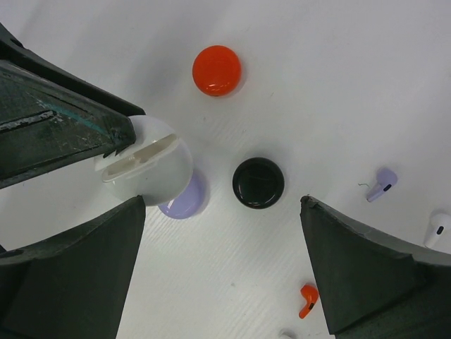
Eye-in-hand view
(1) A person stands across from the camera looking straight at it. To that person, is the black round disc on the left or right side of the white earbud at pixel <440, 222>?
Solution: Right
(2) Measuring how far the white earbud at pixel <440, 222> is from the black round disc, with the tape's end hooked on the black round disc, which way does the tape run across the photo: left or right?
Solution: Right
